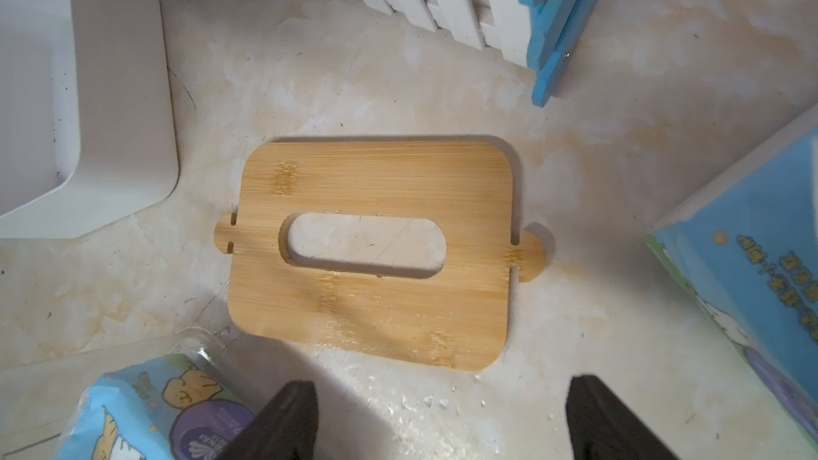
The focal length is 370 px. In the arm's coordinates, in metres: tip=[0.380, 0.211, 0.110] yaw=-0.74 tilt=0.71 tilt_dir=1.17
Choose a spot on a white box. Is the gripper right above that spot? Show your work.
White box: pixel (56, 63)
Where the gripper would land: (490, 345)
Error right in the image ≈ -0.363 m
Error up in the image ≈ 0.193 m
Image right, in the arm's axes = (cos(yaw), sin(yaw)) = (cos(-0.74), sin(-0.74)) = (0.738, -0.674)
Image up, in the arm's axes = (-sin(yaw), cos(yaw)) = (0.674, 0.738)
Move = error right * image right + error up * image up = -0.363 * (0.738, -0.674) + 0.193 * (0.674, 0.738) = (-0.138, 0.387) m
New position = tip + move = (0.380, 0.211) + (-0.138, 0.387) = (0.242, 0.598) m
Length of the move = sqrt((-0.138)^2 + 0.387^2) = 0.411 m
Lined up (within 0.02 m)? 0.411 >= 0.02, so no
